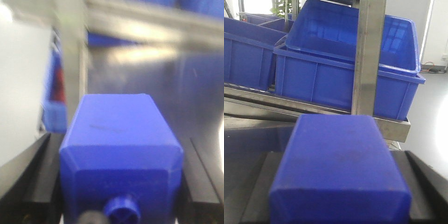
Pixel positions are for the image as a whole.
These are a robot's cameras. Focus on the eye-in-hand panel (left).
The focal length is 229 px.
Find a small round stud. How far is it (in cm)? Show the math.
Location: (123, 205)
Edges: (103, 210), (139, 210)
Size in pixels = 139 − 103 = 36 px
Real size ≈ 1.2 cm
Distance = focal length × real size / size in pixels = 229 × 1.2 / 36 = 7.6 cm
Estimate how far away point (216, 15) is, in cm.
65.3
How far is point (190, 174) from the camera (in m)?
0.084
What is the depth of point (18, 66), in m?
1.562
